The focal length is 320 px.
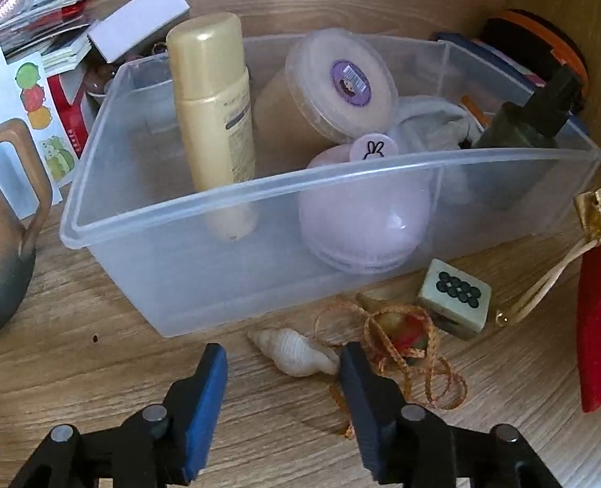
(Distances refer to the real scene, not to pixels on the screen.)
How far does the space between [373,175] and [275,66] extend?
0.516 feet

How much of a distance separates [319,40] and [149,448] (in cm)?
18.3

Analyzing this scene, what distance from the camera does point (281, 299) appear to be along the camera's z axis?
5.32 inches

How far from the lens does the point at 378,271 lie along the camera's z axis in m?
0.144

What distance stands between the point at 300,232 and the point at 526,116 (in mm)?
130

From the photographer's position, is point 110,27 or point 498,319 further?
point 110,27

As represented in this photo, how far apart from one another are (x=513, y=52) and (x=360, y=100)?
0.305 meters

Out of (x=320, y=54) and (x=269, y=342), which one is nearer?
(x=269, y=342)

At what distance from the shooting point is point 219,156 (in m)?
0.118

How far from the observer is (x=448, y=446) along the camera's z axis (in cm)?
6.1

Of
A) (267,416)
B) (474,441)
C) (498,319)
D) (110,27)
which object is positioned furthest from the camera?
(110,27)

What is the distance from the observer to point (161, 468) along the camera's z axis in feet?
0.184

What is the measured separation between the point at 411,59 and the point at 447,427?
25.8 cm

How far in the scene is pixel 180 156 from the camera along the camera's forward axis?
216 millimetres

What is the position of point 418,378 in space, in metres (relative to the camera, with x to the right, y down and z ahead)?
(0.051, 0.056, 0.122)

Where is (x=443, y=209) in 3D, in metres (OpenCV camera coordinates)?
(0.056, -0.014, 0.118)

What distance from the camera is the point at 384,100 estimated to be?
168 millimetres

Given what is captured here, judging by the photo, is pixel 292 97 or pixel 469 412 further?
pixel 292 97

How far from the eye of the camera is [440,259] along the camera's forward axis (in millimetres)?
159

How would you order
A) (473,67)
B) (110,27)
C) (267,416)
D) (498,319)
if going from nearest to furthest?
(267,416) → (498,319) → (110,27) → (473,67)

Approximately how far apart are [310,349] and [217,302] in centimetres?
4.0

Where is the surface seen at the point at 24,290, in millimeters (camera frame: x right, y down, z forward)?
(-154, 22, 132)

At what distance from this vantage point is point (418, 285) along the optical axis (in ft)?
0.506
